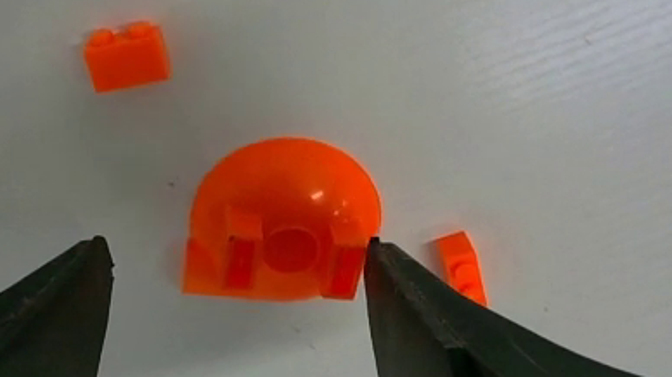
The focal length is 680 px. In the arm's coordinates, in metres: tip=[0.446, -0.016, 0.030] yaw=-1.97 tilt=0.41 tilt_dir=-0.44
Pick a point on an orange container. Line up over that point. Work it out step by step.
Orange container: pixel (288, 210)
Where the gripper would land: (235, 253)
Error right in the picture: about 0.012 m
Error up in the picture: about 0.007 m
Picture right, in the arm's axes = (cos(yaw), sin(yaw)) = (cos(-1.97), sin(-1.97)) = (-0.389, -0.921)
Picture up, in the arm's axes = (-sin(yaw), cos(yaw)) = (0.921, -0.389)
Move = error right * picture right + error up * picture up = 0.012 * (-0.389, -0.921) + 0.007 * (0.921, -0.389) = (0.002, -0.014) m
Target = tip + move = (0.446, -0.016) + (0.002, -0.014) = (0.448, -0.030) m
Length of the move = sqrt(0.002^2 + (-0.014)^2) = 0.014 m
Lined up before moving (within 0.02 m)? 0.014 < 0.02, so yes
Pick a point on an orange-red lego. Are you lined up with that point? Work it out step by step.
Orange-red lego: pixel (127, 57)
Where the gripper would land: (235, 253)
Error right in the picture: about -0.021 m
Error up in the picture: about 0.042 m
Picture right, in the arm's axes = (cos(yaw), sin(yaw)) = (cos(-1.97), sin(-1.97)) = (-0.389, -0.921)
Picture up, in the arm's axes = (-sin(yaw), cos(yaw)) = (0.921, -0.389)
Move = error right * picture right + error up * picture up = -0.021 * (-0.389, -0.921) + 0.042 * (0.921, -0.389) = (0.047, 0.003) m
Target = tip + move = (0.446, -0.016) + (0.047, 0.003) = (0.493, -0.013) m
Length of the move = sqrt(0.047^2 + 0.003^2) = 0.047 m
Lined up (within 0.02 m)? 0.047 >= 0.02, so no
